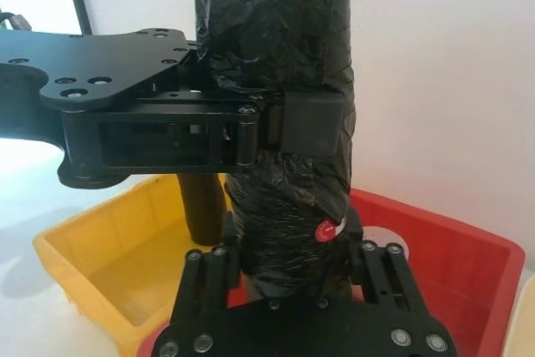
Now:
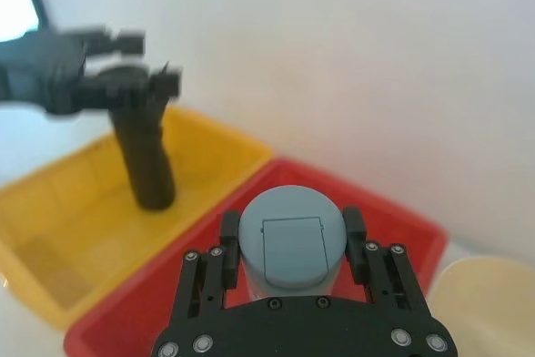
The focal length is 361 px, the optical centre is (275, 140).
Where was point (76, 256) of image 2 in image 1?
[136, 289]
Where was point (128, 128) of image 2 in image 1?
hidden
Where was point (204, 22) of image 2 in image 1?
hidden
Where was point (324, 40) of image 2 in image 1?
[369, 69]
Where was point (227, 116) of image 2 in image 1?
hidden
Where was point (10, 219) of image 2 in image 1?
[76, 251]
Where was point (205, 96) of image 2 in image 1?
hidden
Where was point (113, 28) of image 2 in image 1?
hidden
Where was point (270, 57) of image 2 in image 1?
hidden
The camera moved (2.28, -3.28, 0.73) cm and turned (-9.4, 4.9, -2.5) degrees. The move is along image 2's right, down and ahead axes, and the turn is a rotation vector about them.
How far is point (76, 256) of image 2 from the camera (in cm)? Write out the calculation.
Same point in image 1: (136, 289)
Lens distortion: small
Without the rotation = (136, 289) rotated by (9.4, -4.9, 2.5) degrees = (102, 221)
Shift in y = 221 − 256 = -35 px
Pixels from centre = 221 − 140 = 81 px
Depth = (focal length × move down − pixels from centre × move ahead) ÷ shift = (361 × (-3.28) − 81 × 0.73) ÷ (-35) = (-1184.08 − 59.13) ÷ (-35) = -1243.21 ÷ (-35) = 35.5 cm
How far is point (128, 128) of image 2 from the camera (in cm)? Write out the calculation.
Same point in image 1: hidden, so can't triangulate
Depth by eye ≈ 32.6 cm
